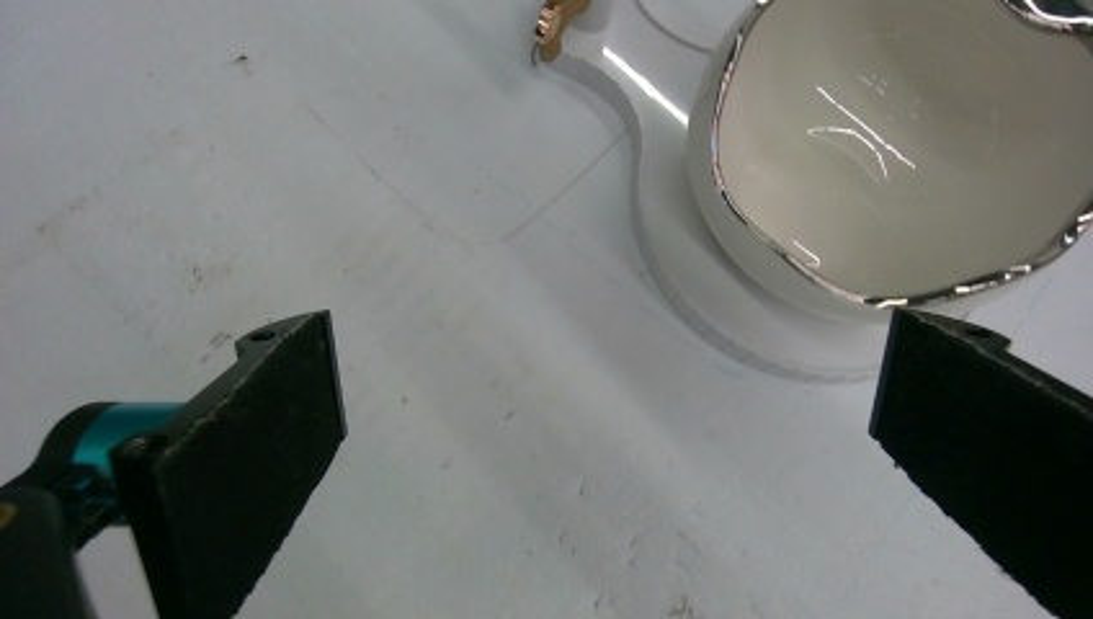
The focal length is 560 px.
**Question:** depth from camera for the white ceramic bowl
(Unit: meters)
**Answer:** 0.246 m

